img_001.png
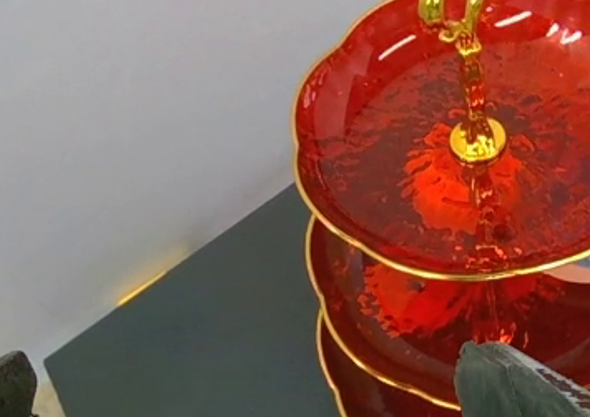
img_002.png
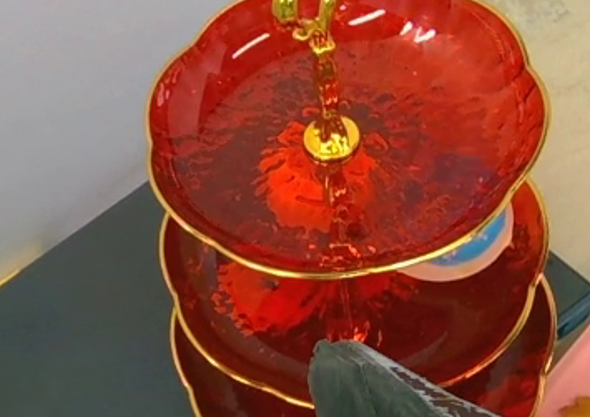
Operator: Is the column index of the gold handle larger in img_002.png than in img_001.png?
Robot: No.
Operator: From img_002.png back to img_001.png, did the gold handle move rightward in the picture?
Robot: Yes.
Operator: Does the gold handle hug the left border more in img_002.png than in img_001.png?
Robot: Yes.
